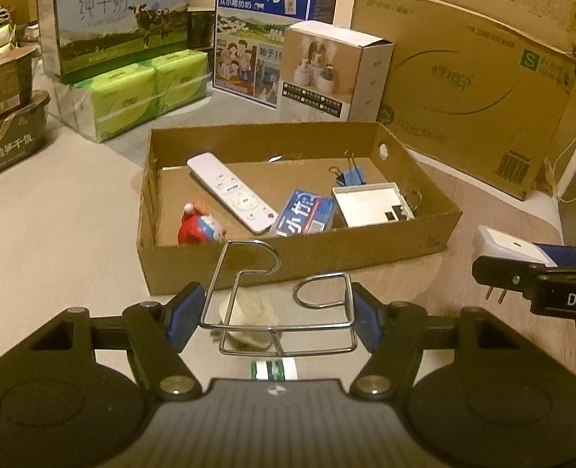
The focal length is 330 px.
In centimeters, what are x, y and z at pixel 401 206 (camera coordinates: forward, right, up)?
(38.4, 13.6, 3.1)

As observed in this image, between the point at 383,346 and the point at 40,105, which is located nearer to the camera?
the point at 383,346

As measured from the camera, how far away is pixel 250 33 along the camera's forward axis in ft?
1.788

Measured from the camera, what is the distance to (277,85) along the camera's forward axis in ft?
1.918

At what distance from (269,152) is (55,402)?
0.439 metres

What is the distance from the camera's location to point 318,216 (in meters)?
0.350

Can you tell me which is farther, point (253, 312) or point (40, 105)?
point (40, 105)

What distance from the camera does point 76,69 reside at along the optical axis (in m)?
0.405

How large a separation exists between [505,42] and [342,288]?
1.442 ft

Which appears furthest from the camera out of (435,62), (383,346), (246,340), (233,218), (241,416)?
(435,62)

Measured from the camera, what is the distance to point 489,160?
49.3 centimetres

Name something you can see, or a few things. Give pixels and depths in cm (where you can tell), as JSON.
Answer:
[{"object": "bent wire rack", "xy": [277, 329]}, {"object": "remote", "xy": [231, 197], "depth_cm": 38.3}, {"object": "tabletop", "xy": [38, 246], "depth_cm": 30.1}, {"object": "cardboard tray", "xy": [298, 260], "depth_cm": 30.4}, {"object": "white box", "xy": [370, 203], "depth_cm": 37.7}, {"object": "binder clip", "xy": [352, 177]}]

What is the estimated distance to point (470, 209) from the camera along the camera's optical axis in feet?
1.496

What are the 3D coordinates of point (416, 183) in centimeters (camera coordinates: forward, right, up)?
(41.0, 16.7, 6.4)

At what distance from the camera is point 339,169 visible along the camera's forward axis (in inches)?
18.91

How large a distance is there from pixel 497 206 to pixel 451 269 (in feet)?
0.663

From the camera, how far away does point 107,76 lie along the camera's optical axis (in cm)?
44.1

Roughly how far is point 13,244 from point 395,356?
0.408 m
